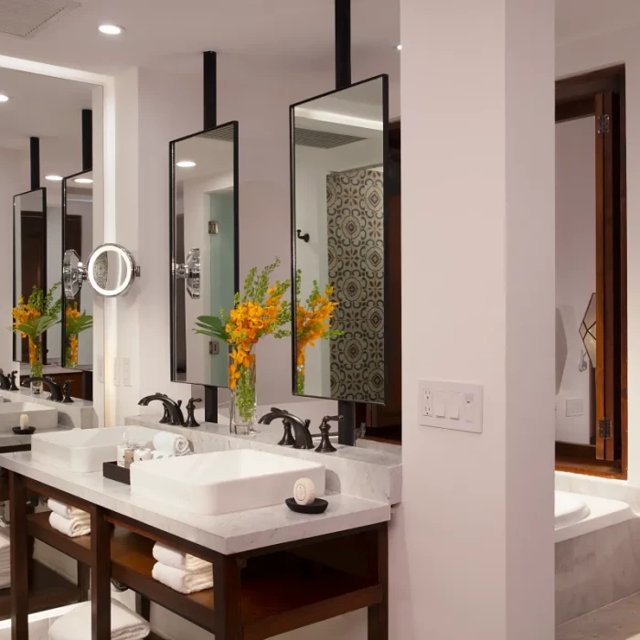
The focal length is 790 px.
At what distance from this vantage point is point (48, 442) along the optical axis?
2.73m

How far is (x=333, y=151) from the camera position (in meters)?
2.62

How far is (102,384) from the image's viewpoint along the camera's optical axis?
3.51 meters

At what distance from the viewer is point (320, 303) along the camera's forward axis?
2.64m

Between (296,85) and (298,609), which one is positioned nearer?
(298,609)

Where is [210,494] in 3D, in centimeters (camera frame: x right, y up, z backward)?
(-28, -44, -202)

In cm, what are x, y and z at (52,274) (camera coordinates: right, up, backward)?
(-114, 19, -336)

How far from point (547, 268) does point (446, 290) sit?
0.83 ft

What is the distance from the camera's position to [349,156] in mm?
2557

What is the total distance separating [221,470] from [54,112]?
178cm

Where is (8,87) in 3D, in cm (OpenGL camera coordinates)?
(-126, 95, -321)

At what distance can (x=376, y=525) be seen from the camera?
2102 mm

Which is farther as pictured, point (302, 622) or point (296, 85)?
point (296, 85)

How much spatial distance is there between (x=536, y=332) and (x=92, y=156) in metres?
2.30

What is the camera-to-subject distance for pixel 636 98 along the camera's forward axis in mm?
2990

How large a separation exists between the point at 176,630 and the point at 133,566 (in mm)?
895

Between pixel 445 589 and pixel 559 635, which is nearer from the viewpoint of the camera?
pixel 445 589

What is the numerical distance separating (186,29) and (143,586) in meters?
1.96

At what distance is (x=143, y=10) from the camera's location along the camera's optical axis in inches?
108

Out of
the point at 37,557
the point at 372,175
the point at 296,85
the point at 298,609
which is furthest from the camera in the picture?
the point at 296,85

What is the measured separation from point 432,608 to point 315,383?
0.87m

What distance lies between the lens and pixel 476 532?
1.92 m

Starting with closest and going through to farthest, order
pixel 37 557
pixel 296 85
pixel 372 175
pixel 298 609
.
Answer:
pixel 298 609 → pixel 372 175 → pixel 37 557 → pixel 296 85
